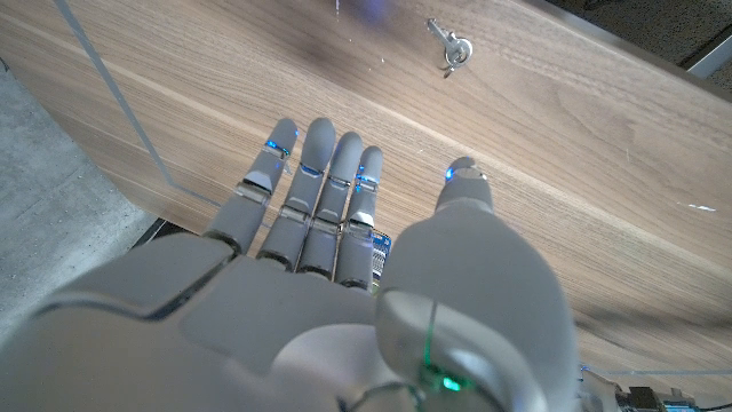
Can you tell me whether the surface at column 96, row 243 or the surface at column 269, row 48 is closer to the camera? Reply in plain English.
That's the surface at column 269, row 48.

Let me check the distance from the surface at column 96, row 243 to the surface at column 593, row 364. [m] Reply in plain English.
Looks like 1.233 meters.

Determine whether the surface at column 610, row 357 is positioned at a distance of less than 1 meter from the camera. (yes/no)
Yes.

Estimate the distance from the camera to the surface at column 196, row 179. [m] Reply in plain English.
Depth: 0.491 meters.

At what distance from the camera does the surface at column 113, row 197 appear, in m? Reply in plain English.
Estimated at 0.676 meters.

